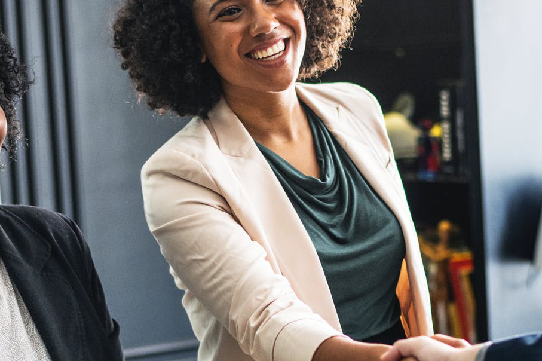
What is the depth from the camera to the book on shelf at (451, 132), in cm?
308.6
